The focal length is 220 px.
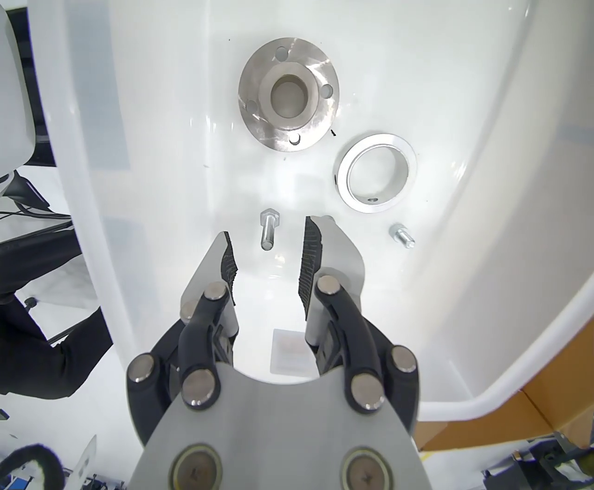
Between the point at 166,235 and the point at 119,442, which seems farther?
the point at 119,442

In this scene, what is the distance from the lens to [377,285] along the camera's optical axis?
0.20 m

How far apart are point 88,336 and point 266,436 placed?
3.663 ft

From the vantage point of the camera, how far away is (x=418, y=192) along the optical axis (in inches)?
5.97

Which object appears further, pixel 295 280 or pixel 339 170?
pixel 295 280

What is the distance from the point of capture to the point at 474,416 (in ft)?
0.38

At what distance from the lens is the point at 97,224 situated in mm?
69

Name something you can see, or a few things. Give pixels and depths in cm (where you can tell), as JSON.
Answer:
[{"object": "silver ring", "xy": [377, 172]}, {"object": "grey metal flange", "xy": [289, 94], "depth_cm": 11.0}, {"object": "white tray", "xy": [464, 259], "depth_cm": 17.8}]

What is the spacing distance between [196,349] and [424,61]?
175mm

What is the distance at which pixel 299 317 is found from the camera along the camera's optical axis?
21.7 cm

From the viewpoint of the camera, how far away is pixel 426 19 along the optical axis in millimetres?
105

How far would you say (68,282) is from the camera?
3.764ft

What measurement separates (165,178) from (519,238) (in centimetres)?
26.1

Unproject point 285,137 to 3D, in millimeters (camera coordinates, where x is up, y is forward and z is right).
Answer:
(59, 129, 0)

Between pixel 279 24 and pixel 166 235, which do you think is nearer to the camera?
pixel 279 24

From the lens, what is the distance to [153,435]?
0.161 feet

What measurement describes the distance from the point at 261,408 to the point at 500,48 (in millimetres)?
205

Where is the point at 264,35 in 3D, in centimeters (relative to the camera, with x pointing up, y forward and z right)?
(10.7, 11.3, -1.0)
